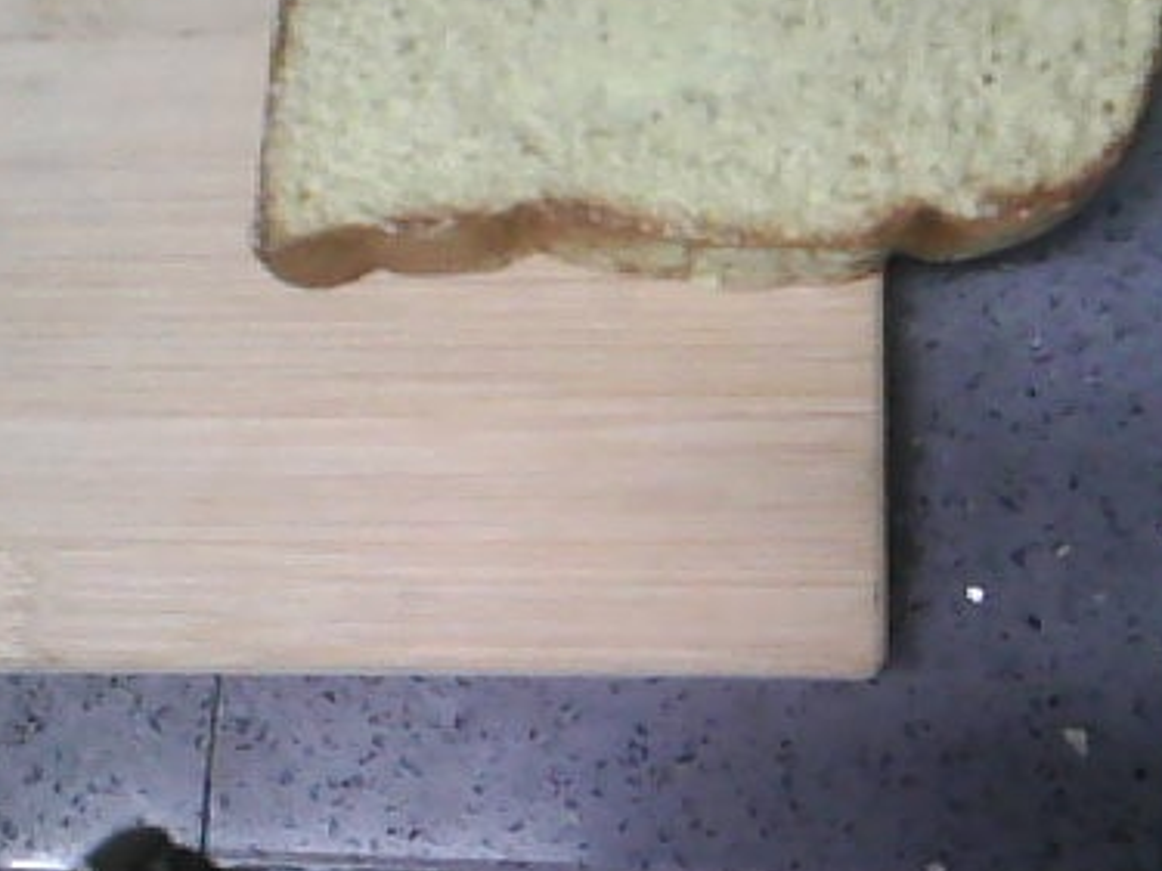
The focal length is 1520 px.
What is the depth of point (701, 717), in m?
0.253
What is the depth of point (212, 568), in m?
0.249
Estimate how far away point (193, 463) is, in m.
0.253
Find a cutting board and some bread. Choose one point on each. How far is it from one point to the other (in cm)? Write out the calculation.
Cutting board: pixel (7, 413), depth: about 25.7 cm
Bread: pixel (735, 41), depth: about 23.7 cm
Gap across the image: about 13.3 cm
Depth gap = 25.7 - 23.7 = 2.0 cm
Distance = sqrt(gap across the image^2 + depth gap^2) = sqrt(13.3^2 + 2.0^2) = 13.4 cm
